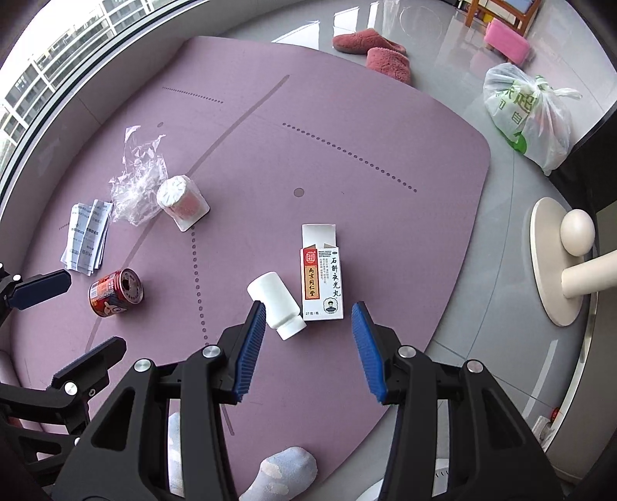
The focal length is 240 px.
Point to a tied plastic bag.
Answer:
[528,115]

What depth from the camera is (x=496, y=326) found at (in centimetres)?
31.1

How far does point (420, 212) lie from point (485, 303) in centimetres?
20.5

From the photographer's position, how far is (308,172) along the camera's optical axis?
377mm

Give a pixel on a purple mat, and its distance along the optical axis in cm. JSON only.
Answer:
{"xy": [347, 162], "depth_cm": 38.2}

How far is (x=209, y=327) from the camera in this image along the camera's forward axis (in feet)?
1.018

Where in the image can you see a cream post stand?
[555,262]

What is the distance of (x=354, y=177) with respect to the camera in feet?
1.228

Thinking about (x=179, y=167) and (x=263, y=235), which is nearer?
(x=263, y=235)

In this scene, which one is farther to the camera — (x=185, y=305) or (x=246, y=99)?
(x=246, y=99)

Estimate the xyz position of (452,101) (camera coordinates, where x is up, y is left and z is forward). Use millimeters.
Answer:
(397, -391, 461)

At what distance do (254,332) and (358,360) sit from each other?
250mm

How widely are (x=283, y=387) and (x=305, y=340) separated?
0.077 metres

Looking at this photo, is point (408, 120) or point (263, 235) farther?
point (408, 120)

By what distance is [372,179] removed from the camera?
0.373 meters

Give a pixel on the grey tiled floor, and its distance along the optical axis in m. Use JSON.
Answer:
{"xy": [481, 269], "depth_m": 0.339}

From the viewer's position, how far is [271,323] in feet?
0.922

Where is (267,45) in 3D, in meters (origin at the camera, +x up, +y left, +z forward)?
(0.528, 0.107, 0.443)

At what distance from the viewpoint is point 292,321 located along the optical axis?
0.908 ft

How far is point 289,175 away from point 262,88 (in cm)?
25.6

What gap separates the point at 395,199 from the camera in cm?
36.3
